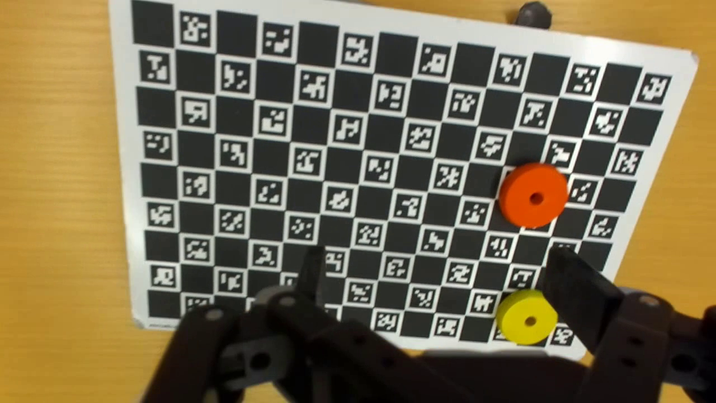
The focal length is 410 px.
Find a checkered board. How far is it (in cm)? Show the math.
Position in the image: (331, 122)
Edge pixels: (120, 155), (646, 196)
Size in the image = sqrt((646 - 120)**2 + (196 - 155)**2) = 528 px
True size ~ 29.9 cm
Depth = focal length * true size / size in the image = 410 * 29.9 / 528 = 23.2 cm
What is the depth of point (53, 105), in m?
0.23
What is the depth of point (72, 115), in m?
0.23
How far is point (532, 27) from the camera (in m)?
0.22
